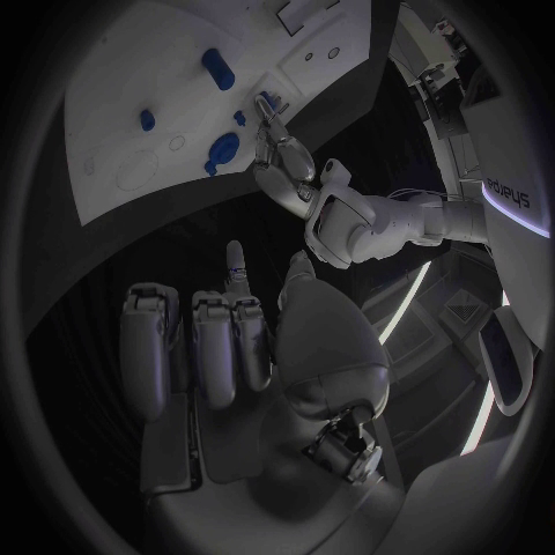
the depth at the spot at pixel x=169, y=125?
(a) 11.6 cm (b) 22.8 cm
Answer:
a
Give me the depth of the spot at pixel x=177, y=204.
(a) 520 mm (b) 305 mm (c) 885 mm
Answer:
b
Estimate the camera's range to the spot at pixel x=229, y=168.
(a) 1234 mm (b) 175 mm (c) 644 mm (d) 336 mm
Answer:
d
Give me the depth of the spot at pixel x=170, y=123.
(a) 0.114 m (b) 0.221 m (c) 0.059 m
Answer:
a
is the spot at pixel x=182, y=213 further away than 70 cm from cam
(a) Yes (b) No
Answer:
b
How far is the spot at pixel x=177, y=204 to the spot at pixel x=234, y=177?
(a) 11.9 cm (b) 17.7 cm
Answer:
b
